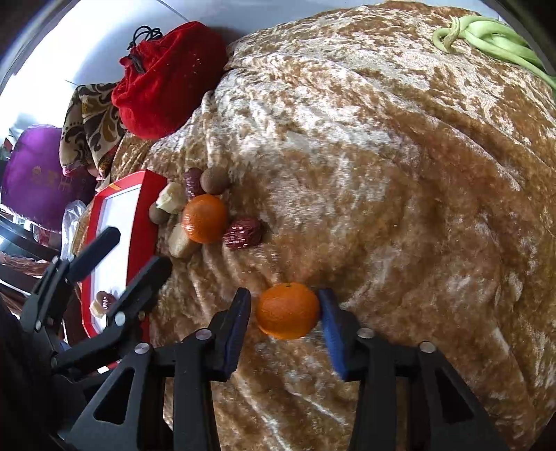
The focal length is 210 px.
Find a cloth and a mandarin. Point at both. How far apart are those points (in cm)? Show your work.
Cloth: pixel (396, 166), depth ~ 9.6 cm
Mandarin: pixel (288, 309), depth ~ 10.0 cm
Difference in the image plane ~ 9.1 cm
Depth difference = 10.0 - 9.6 = 0.4 cm
Total distance = sqrt(difference in the image plane**2 + depth difference**2) = sqrt(9.1**2 + 0.4**2) = 9.1 cm
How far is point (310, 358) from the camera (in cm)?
10.6
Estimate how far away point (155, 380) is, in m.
0.053
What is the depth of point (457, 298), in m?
0.073
